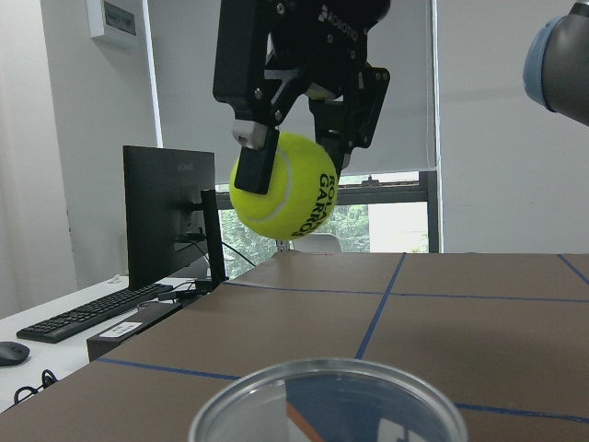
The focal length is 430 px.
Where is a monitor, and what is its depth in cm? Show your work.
Position in the image: (170, 200)
Edges: (171, 149), (177, 269)
Apparent size = √((177 - 171)² + (269 - 149)²) = 120 px
Physical size ≈ 30.9 cm
Distance from the camera = focal length · physical size / apparent size = 430 · 30.9 / 120 = 110.7 cm
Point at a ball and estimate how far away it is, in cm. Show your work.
Position in the image: (297, 204)
Edges: (240, 218), (330, 160)
Apparent size = √((330 - 240)² + (218 - 160)²) = 107 px
Physical size ≈ 7.0 cm
Distance from the camera = focal length · physical size / apparent size = 430 · 7.0 / 107 = 28.1 cm
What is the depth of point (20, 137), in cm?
206.9
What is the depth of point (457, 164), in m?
2.27
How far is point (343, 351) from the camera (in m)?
0.64
